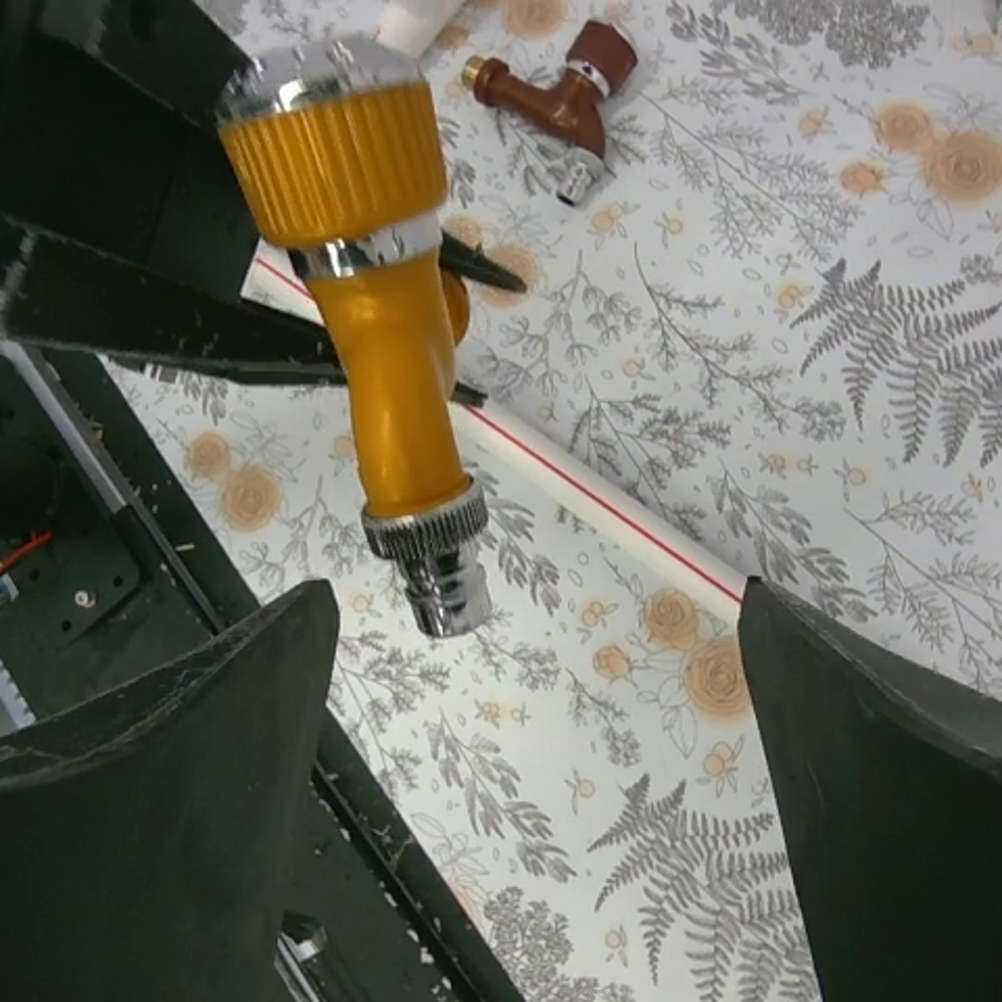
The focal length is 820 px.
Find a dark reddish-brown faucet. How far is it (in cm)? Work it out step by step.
Position in the image: (600, 61)
Endpoints: (533, 124), (629, 44)
Span in the image = √((629 - 533)² + (124 - 44)²) = 125 px
Physical span ≈ 7.0 cm
Distance from the camera = focal length × physical span / span in the image = 820 × 7.0 / 125 = 45.9 cm
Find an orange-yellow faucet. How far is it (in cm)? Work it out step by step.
Position in the image: (330, 134)
Endpoints: (301, 47), (479, 535)
Span in the image = √((479 - 301)² + (535 - 47)²) = 519 px
Physical span ≈ 8.9 cm
Distance from the camera = focal length × physical span / span in the image = 820 × 8.9 / 519 = 14.1 cm
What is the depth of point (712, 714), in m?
0.42
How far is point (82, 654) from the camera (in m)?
0.48
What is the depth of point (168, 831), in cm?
8.2
